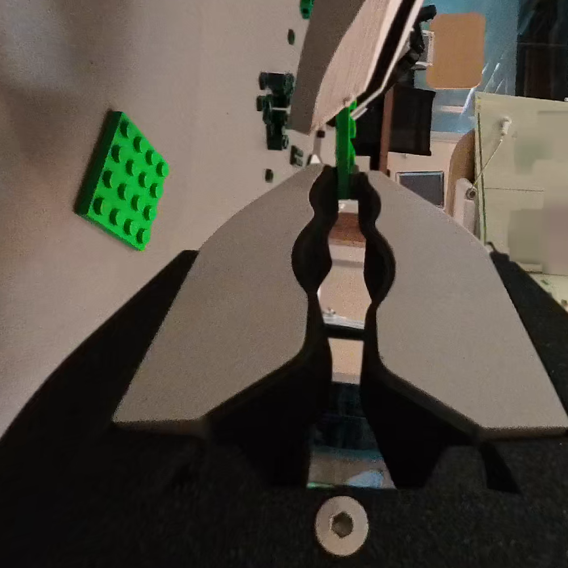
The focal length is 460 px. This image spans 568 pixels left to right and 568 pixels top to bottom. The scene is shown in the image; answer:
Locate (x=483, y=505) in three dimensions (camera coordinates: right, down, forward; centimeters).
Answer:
(2.3, 2.4, 5.3)

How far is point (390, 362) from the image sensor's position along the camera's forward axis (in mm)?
73

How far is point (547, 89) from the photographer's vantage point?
3633mm

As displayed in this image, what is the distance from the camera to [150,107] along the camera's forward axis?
14.9 cm

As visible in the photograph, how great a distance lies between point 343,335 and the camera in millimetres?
1648

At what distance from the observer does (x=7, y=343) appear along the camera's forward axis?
0.365ft

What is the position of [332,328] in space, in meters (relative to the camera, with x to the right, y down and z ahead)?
(0.192, 0.142, 1.655)

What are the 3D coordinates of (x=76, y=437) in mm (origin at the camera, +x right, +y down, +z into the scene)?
(-27, 19, 70)

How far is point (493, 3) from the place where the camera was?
12.251 ft

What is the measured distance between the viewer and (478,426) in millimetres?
64

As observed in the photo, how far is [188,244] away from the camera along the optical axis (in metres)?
0.193

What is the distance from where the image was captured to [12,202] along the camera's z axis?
0.104m

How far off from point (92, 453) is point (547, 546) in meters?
0.055
